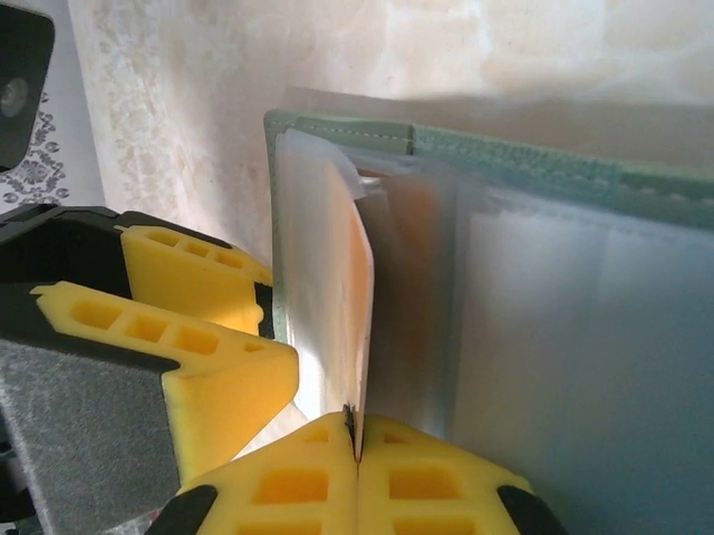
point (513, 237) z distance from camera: 73mm
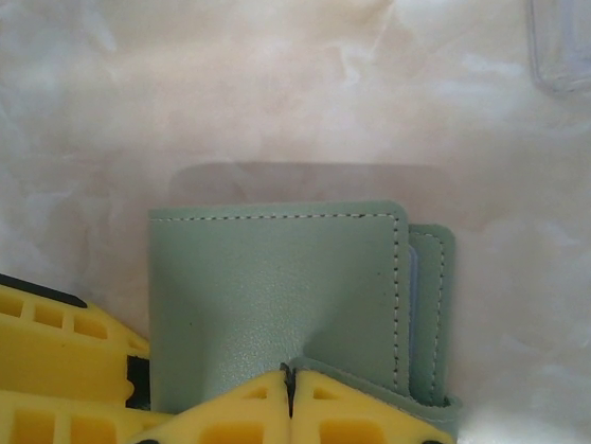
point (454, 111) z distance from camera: 102mm
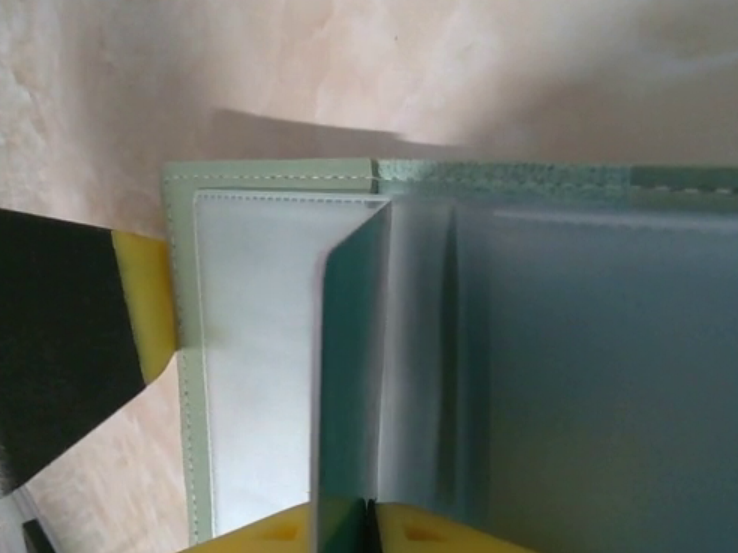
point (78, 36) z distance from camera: 201mm
